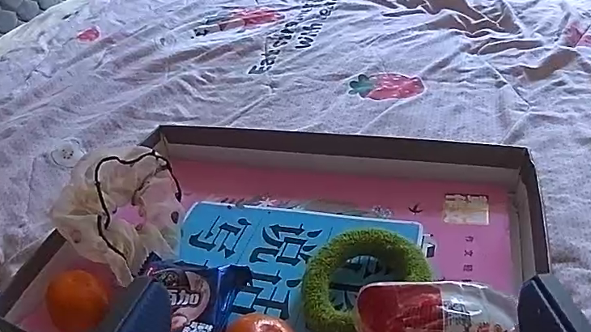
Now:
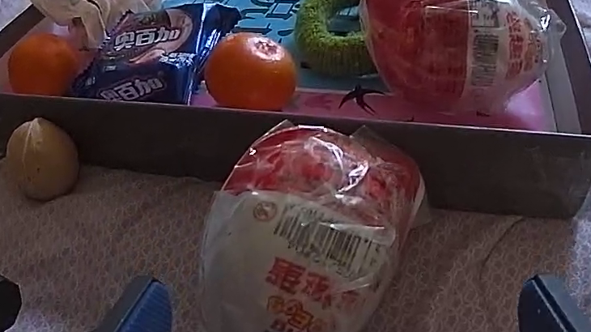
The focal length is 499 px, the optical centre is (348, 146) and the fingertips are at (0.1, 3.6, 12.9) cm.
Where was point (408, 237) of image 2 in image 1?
out of view
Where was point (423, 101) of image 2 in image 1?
out of view
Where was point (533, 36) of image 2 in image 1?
out of view
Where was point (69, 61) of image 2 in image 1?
[101, 304]
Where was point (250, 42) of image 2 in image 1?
[259, 328]
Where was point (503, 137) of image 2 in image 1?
out of view
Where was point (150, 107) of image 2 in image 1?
out of view
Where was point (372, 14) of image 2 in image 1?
[363, 320]
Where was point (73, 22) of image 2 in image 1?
[101, 264]
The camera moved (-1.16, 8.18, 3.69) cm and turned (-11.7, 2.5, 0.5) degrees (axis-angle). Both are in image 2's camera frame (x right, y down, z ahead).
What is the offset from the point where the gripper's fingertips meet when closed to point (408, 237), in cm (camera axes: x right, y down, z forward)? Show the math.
In image 1: out of view, so can't triangulate
Estimated depth ≈ 16.7 cm
Right of the camera = (x − centre x) × depth ÷ focal length = (408 − 348) × 16.7 ÷ 499 = 2.0 cm
Down from the camera = (y − centre y) × depth ÷ focal length = (237 − 146) × 16.7 ÷ 499 = 3.0 cm
Offset = (right, down, depth) − fingertips = (2.0, 3.0, 16.7) − (0.1, 3.6, 12.9) = (1.9, -0.6, 3.8) cm
Is that point where the fingertips would close? no
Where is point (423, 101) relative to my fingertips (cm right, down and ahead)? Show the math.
In image 1: out of view, so can't triangulate
Estimated depth ≈ 18.7 cm
Right of the camera = (x − centre x) × depth ÷ focal length = (423 − 348) × 18.7 ÷ 499 = 2.8 cm
Down from the camera = (y − centre y) × depth ÷ focal length = (101 − 146) × 18.7 ÷ 499 = -1.7 cm
Offset = (right, down, depth) − fingertips = (2.8, -1.7, 18.7) − (0.1, 3.6, 12.9) = (2.7, -5.3, 5.8) cm
Is that point where the fingertips would close? no
